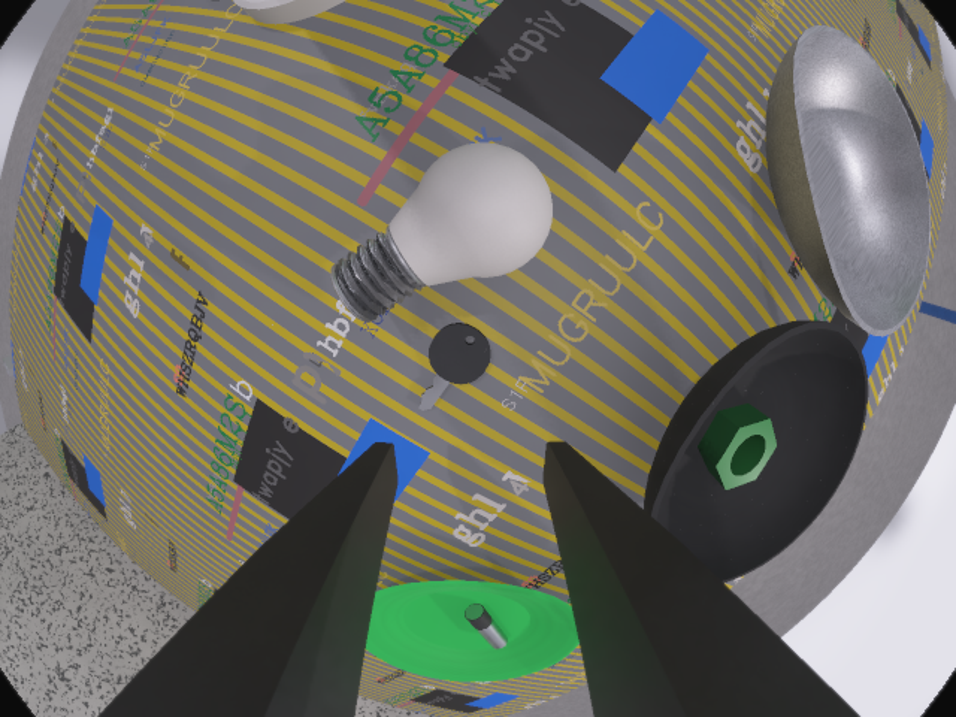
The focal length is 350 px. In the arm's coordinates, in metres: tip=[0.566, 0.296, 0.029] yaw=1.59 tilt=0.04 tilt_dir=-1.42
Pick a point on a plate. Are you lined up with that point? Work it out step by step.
Plate: at (453, 646)
Going straight down, the gripper lands at: (473, 405)
Error right in the image: about -0.017 m
Error up in the image: about -0.220 m
Image right, in the arm's axes = (cos(yaw), sin(yaw)) = (cos(1.59), sin(1.59)) = (-0.019, 1.000)
Image up, in the arm's axes = (-sin(yaw), cos(yaw)) = (-1.000, -0.019)
Move = error right * image right + error up * image up = -0.017 * (-0.019, 1.000) + (-0.220) * (-1.000, -0.019) = (0.220, -0.013) m
New position = tip + move = (0.566, 0.296) + (0.220, -0.013) = (0.786, 0.283) m
Length of the move = sqrt(0.220^2 + (-0.013)^2) = 0.220 m
Lined up (within 0.02 m)? 0.220 >= 0.02, so no
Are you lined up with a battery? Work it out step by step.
Battery: at (486, 625)
Going straight down, the gripper lands at: (473, 405)
Error right in the image: about 0.008 m
Error up in the image: about -0.157 m
Image right, in the arm's axes = (cos(yaw), sin(yaw)) = (cos(1.59), sin(1.59)) = (-0.019, 1.000)
Image up, in the arm's axes = (-sin(yaw), cos(yaw)) = (-1.000, -0.019)
Move = error right * image right + error up * image up = 0.008 * (-0.019, 1.000) + (-0.157) * (-1.000, -0.019) = (0.157, 0.011) m
New position = tip + move = (0.566, 0.296) + (0.157, 0.011) = (0.723, 0.307) m
Length of the move = sqrt(0.157^2 + 0.011^2) = 0.157 m
Lined up (within 0.02 m)? 0.157 >= 0.02, so no
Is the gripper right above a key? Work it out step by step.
Key: at (454, 359)
Going straight down, the gripper lands at: (473, 405)
Error right in the image: about -0.008 m
Error up in the image: about 0.023 m
Image right, in the arm's axes = (cos(yaw), sin(yaw)) = (cos(1.59), sin(1.59)) = (-0.019, 1.000)
Image up, in the arm's axes = (-sin(yaw), cos(yaw)) = (-1.000, -0.019)
Move = error right * image right + error up * image up = -0.008 * (-0.019, 1.000) + 0.023 * (-1.000, -0.019) = (-0.023, -0.008) m
New position = tip + move = (0.566, 0.296) + (-0.023, -0.008) = (0.543, 0.288) m
Length of the move = sqrt((-0.023)^2 + (-0.008)^2) = 0.024 m
Lined up (within 0.02 m)? 0.024 >= 0.02, so no
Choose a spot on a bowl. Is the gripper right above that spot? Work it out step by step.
Bowl: at (802, 465)
Going straight down, the gripper lands at: (473, 405)
Error right in the image: about 0.204 m
Error up in the image: about -0.040 m
Image right, in the arm's axes = (cos(yaw), sin(yaw)) = (cos(1.59), sin(1.59)) = (-0.019, 1.000)
Image up, in the arm's axes = (-sin(yaw), cos(yaw)) = (-1.000, -0.019)
Move = error right * image right + error up * image up = 0.204 * (-0.019, 1.000) + (-0.040) * (-1.000, -0.019) = (0.036, 0.205) m
New position = tip + move = (0.566, 0.296) + (0.036, 0.205) = (0.602, 0.501) m
Length of the move = sqrt(0.036^2 + 0.205^2) = 0.208 m
Lined up (within 0.02 m)? 0.208 >= 0.02, so no
